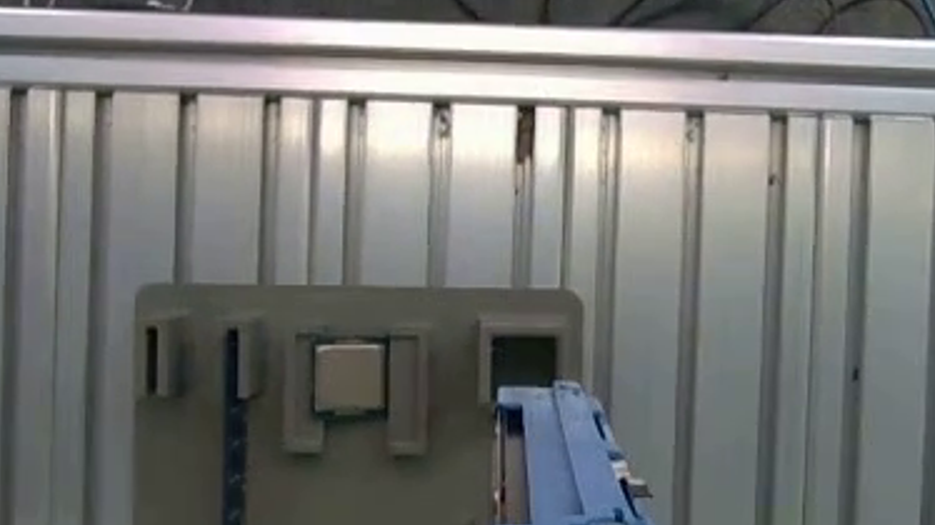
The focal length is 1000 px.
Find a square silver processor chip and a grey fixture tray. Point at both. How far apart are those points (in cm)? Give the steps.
Square silver processor chip: at (346, 376), depth ≈ 45.0 cm
Grey fixture tray: at (278, 521), depth ≈ 45.9 cm
Difference in the image plane ≈ 7.6 cm
Depth difference = 45.9 - 45.0 = 0.9 cm
Straight-line distance = sqrt(difference in the image plane^2 + depth difference^2) = sqrt(7.6^2 + 0.9^2) = 7.7 cm
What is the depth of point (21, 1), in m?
1.303
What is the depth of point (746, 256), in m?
0.471
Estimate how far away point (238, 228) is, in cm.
46.8
